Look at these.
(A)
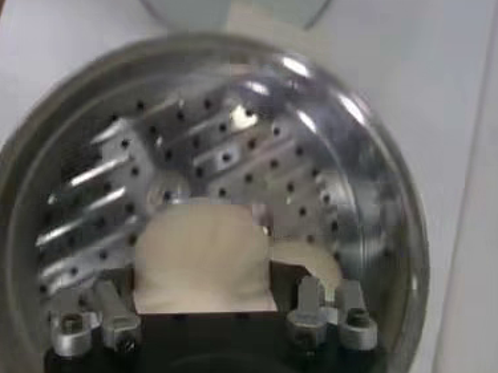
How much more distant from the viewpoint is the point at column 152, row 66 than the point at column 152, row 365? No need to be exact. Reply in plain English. Depth difference is 163mm.
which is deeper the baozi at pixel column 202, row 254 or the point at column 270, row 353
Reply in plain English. The baozi at pixel column 202, row 254, it's more distant.
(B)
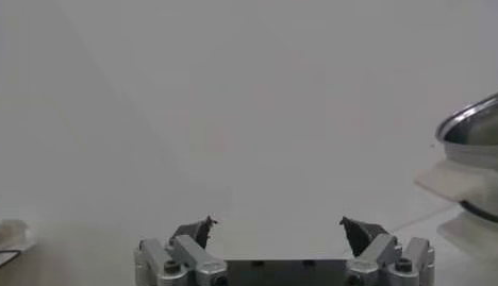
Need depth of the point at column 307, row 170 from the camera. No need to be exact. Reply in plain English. Approximately 650mm.
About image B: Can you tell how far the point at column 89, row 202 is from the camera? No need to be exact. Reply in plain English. Its depth is about 654mm.
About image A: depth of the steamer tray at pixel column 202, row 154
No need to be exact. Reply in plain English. Around 349mm.
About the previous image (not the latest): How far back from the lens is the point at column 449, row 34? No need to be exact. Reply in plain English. About 604mm.
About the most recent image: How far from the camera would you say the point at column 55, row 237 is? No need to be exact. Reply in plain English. Roughly 666mm.
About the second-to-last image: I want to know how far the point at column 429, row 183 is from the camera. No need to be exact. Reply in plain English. About 582mm from the camera.
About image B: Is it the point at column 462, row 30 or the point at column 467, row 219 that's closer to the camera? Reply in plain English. the point at column 467, row 219
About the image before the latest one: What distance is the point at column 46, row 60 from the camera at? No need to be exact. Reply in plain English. It's 459mm away.
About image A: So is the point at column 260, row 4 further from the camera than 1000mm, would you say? no
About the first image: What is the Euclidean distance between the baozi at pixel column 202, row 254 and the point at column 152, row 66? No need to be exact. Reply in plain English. They're about 147mm apart.
